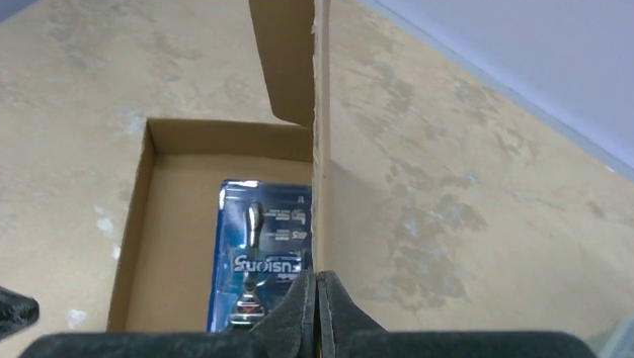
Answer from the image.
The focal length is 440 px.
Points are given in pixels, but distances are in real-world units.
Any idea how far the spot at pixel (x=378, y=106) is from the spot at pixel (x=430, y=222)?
around 16.0 centimetres
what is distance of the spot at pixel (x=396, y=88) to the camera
around 56.2 centimetres
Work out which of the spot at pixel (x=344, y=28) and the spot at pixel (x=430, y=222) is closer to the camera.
the spot at pixel (x=430, y=222)
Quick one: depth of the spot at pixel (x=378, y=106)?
around 54.7 centimetres
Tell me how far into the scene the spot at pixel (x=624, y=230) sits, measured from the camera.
around 51.3 centimetres
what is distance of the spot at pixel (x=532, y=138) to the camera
around 55.5 centimetres
